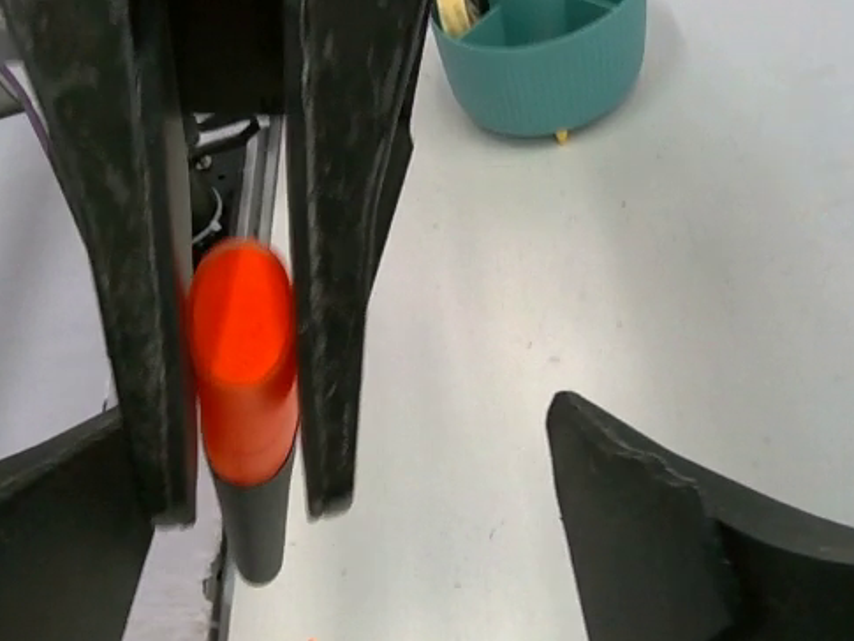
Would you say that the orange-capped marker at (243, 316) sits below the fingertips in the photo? no
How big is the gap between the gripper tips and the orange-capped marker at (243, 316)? 59 mm
